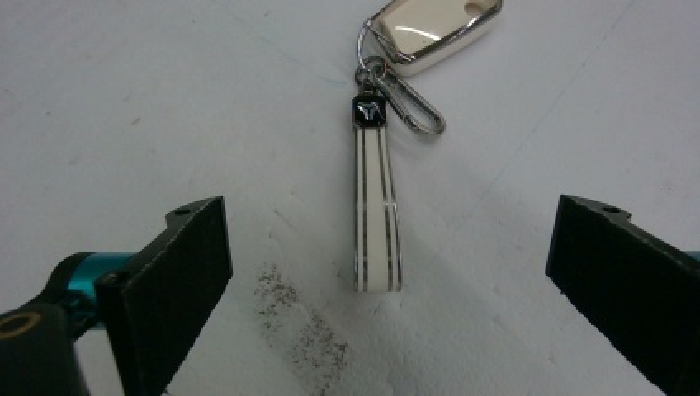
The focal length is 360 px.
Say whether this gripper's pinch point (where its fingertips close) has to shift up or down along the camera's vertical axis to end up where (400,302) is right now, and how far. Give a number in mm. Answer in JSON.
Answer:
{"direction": "down", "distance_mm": 34}

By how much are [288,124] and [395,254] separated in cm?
8.3

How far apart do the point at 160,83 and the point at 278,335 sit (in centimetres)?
13.6

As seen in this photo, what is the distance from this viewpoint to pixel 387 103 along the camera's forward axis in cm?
17.4

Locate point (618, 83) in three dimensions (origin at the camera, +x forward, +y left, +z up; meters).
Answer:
(0.178, -0.135, 0.058)

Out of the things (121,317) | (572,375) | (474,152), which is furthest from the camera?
(474,152)

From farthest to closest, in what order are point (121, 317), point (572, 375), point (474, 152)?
point (474, 152), point (572, 375), point (121, 317)

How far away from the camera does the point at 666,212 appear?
0.515 ft

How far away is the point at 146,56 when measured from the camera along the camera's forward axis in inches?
7.25

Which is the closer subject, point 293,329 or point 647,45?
point 293,329

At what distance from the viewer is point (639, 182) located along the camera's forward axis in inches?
6.36

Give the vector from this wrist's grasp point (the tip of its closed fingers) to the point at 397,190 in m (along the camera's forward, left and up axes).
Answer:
(0.048, -0.012, 0.012)

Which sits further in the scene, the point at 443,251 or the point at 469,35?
the point at 469,35

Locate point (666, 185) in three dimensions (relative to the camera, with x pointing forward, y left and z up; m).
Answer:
(0.161, -0.144, 0.006)

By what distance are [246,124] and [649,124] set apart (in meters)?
0.19

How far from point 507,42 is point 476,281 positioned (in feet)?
0.41

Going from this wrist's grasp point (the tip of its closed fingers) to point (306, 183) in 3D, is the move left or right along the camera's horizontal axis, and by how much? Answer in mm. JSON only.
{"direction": "left", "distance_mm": 28}

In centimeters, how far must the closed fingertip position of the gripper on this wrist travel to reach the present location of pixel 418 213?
5.0

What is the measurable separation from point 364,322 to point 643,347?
0.09 m

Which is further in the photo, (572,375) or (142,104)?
(142,104)

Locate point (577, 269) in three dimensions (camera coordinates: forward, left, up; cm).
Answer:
(9.0, -5.7, -1.8)

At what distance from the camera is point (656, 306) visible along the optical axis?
2.72 inches

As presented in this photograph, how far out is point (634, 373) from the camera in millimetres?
137

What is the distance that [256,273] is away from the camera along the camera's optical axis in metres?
0.15

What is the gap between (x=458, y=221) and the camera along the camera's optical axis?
0.16 meters

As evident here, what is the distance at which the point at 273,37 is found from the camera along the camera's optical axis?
7.39 inches

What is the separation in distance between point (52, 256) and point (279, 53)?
139 millimetres
